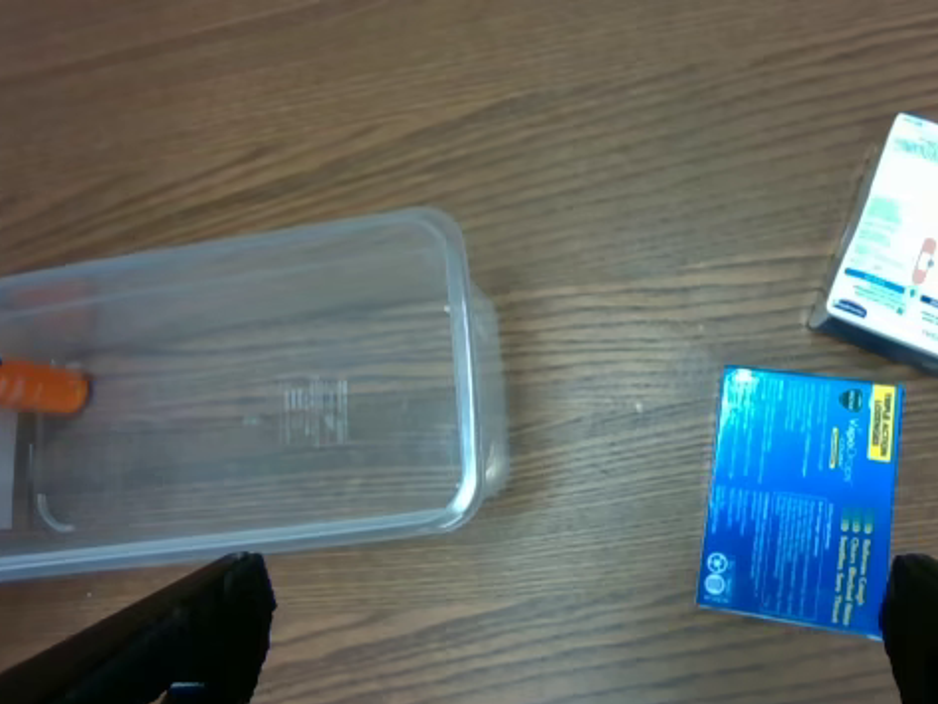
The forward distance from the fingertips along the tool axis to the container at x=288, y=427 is 24.3 cm.
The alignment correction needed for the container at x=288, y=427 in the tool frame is 16.1 cm left and 11.9 cm down.
